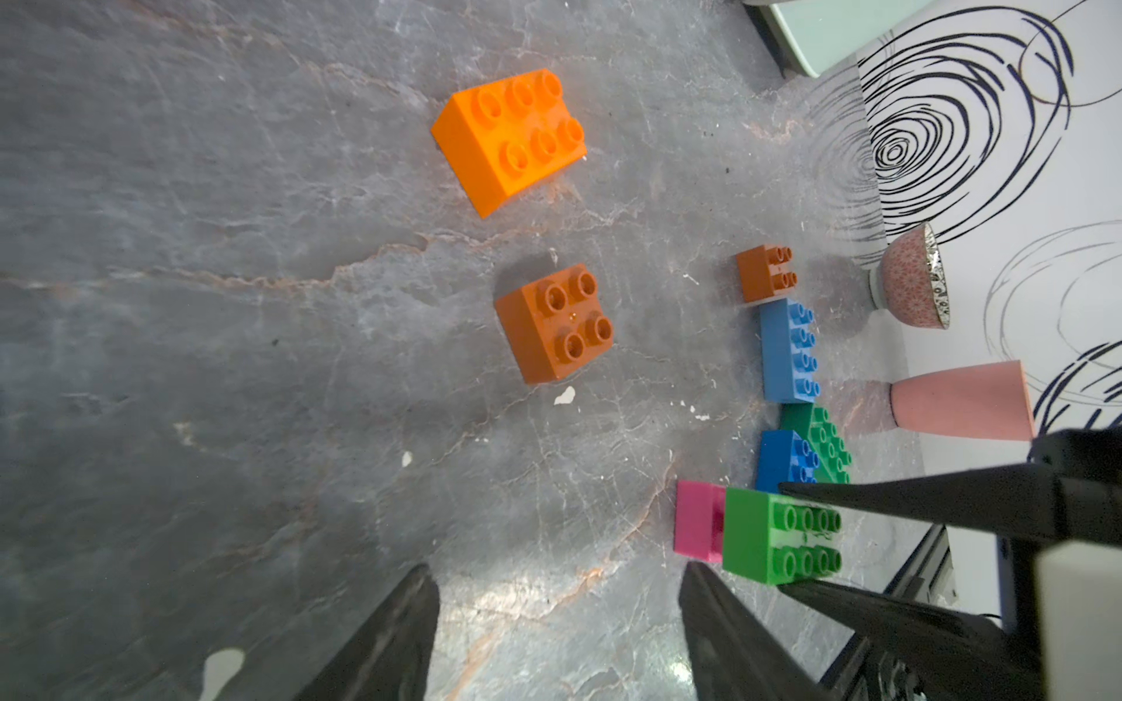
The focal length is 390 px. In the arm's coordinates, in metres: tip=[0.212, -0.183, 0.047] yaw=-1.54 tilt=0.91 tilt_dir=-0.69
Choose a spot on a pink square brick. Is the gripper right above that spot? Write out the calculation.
Pink square brick: at (699, 512)
Going straight down, the gripper lands at: (476, 540)
Gap right in the picture ≈ 0.107 m
Gap up in the picture ≈ -0.003 m
Picture right, in the arm's axes = (cos(yaw), sin(yaw)) = (cos(-1.54), sin(-1.54)) = (0.031, -1.000)
Picture up, in the arm's axes = (-sin(yaw), cos(yaw)) = (1.000, 0.031)
Move = gap right * picture right + gap up * picture up = 0.107 * (0.031, -1.000) + (-0.003) * (1.000, 0.031) = (0.000, -0.107) m
Goal = tip + move = (0.212, -0.183) + (0.000, -0.107) = (0.212, -0.290) m
Distance to move = sqrt(0.000^2 + (-0.107)^2) = 0.107 m
Lined up (within 0.02 m)? 0.107 >= 0.02, so no
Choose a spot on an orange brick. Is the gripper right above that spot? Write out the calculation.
Orange brick: at (508, 135)
Going straight down, the gripper lands at: (476, 540)
Gap right in the picture ≈ -0.001 m
Gap up in the picture ≈ 0.124 m
Picture right, in the arm's axes = (cos(yaw), sin(yaw)) = (cos(-1.54), sin(-1.54)) = (0.031, -1.000)
Picture up, in the arm's axes = (-sin(yaw), cos(yaw)) = (1.000, 0.031)
Move = gap right * picture right + gap up * picture up = -0.001 * (0.031, -1.000) + 0.124 * (1.000, 0.031) = (0.124, 0.005) m
Goal = tip + move = (0.212, -0.183) + (0.124, 0.005) = (0.336, -0.178) m
Distance to move = sqrt(0.124^2 + 0.005^2) = 0.124 m
Lined up (within 0.02 m)? 0.124 >= 0.02, so no
